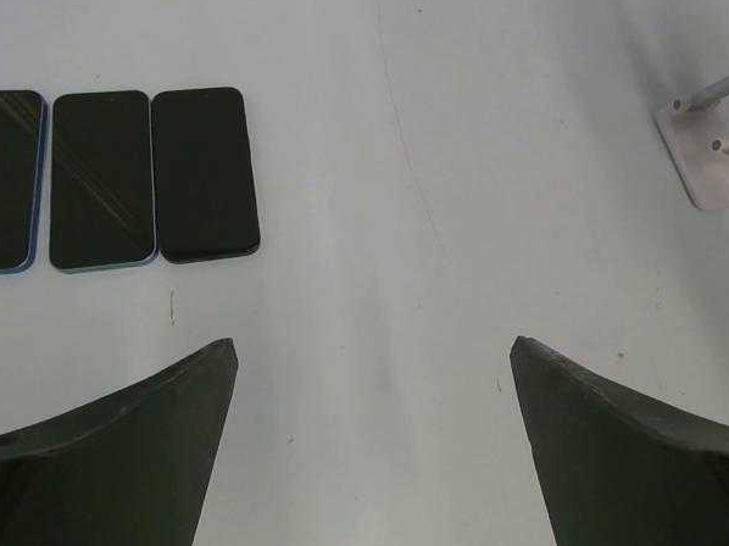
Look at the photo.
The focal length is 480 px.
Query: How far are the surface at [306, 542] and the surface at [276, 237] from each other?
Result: 20.9 centimeters
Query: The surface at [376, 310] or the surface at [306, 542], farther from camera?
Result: the surface at [376, 310]
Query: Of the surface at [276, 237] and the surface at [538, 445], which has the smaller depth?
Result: the surface at [538, 445]
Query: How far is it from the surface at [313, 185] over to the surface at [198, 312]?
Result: 13.1 centimeters
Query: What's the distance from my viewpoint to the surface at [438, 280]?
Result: 36.5 centimeters
